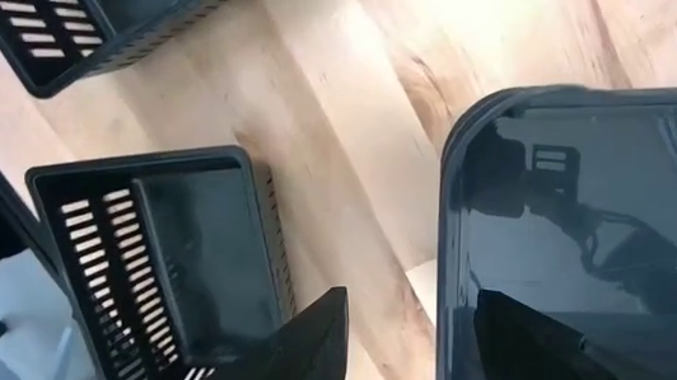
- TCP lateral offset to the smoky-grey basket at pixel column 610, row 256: 10.6cm right.
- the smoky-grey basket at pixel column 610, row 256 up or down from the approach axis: Down.
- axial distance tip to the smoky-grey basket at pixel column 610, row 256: 9.2cm.
